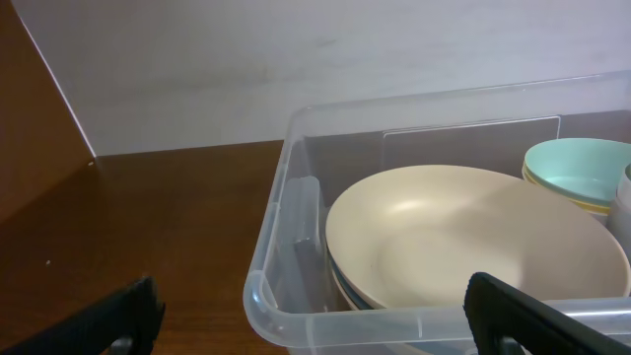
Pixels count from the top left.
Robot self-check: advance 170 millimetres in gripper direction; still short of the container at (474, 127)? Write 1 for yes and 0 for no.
1
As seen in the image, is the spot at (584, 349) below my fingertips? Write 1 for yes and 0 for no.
1
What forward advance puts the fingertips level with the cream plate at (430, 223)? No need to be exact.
20 centimetres
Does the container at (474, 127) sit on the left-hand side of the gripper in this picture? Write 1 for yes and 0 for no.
0
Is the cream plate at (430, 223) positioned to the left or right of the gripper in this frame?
right
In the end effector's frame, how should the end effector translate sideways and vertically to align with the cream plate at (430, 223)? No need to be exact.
11 centimetres to the right, 11 centimetres down
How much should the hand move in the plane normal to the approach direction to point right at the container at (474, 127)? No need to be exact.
17 centimetres to the right, 3 centimetres down
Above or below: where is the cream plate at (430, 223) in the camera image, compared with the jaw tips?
above
